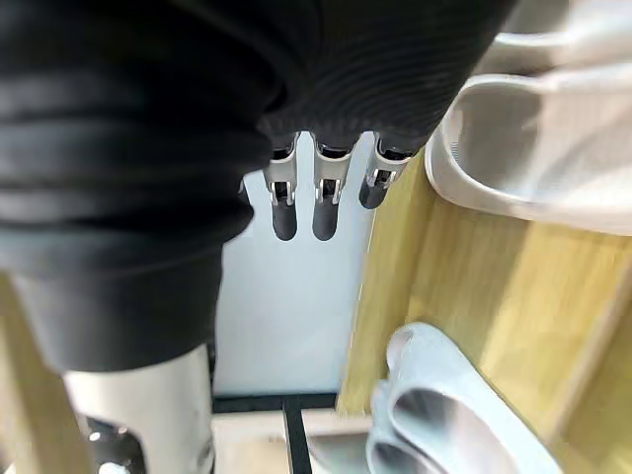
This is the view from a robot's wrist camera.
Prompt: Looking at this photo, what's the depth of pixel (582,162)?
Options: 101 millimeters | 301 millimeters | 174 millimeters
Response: 174 millimeters

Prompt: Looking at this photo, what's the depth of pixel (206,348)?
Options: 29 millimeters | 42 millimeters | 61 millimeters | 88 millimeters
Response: 61 millimeters

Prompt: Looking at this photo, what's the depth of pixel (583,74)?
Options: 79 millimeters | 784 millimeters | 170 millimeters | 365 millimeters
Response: 170 millimeters

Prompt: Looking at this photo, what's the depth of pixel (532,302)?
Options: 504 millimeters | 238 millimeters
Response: 238 millimeters

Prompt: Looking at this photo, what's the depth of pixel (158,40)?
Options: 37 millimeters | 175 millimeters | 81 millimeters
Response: 37 millimeters

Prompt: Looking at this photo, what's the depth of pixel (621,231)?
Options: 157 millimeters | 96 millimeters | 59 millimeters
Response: 157 millimeters

